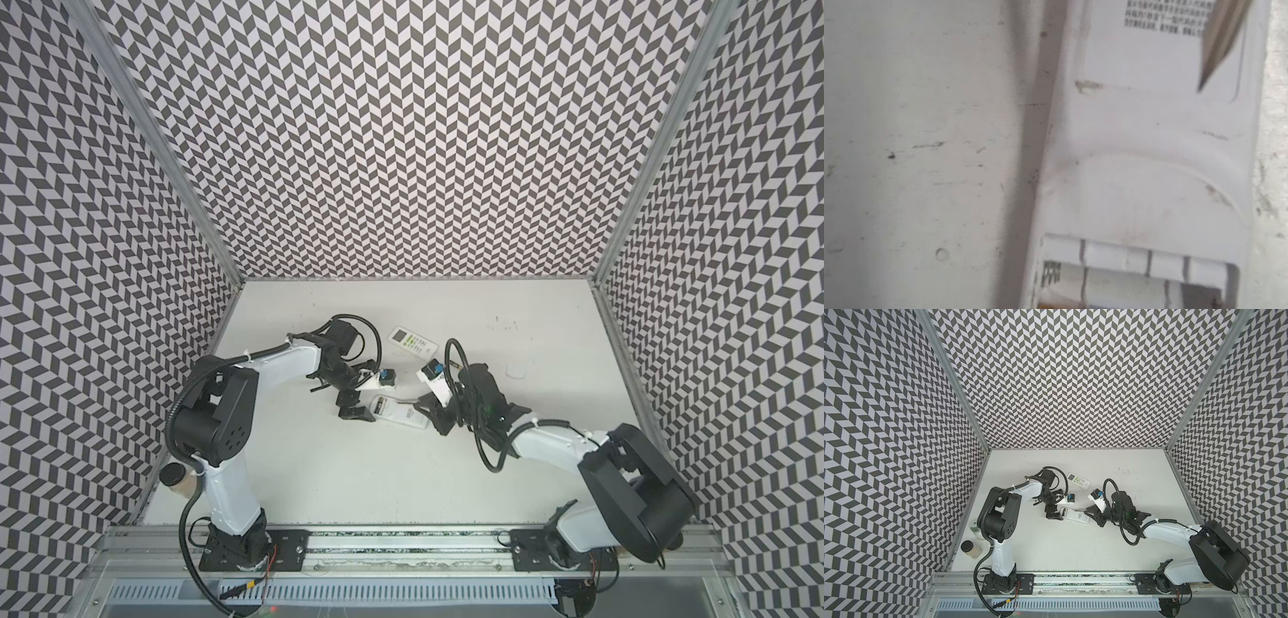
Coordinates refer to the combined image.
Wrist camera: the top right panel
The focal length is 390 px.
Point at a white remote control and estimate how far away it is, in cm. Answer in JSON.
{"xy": [1148, 132], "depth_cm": 10.1}
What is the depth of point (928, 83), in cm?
11.7
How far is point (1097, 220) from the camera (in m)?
0.099
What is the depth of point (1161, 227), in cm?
9.9
